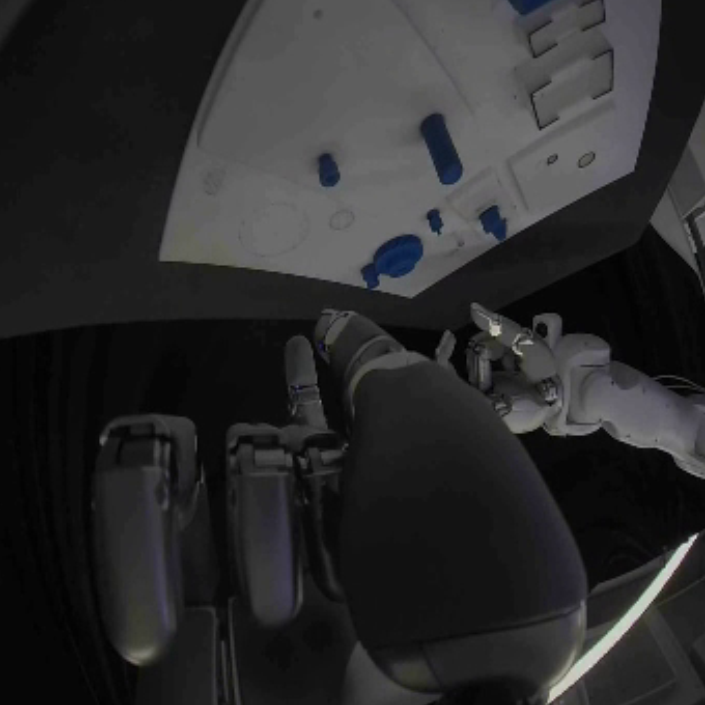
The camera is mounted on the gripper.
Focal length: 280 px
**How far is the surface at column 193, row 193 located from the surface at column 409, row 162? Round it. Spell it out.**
fifteen centimetres

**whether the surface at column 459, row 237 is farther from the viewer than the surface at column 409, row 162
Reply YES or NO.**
YES

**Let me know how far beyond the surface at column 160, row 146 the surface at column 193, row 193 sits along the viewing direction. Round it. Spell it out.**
four centimetres

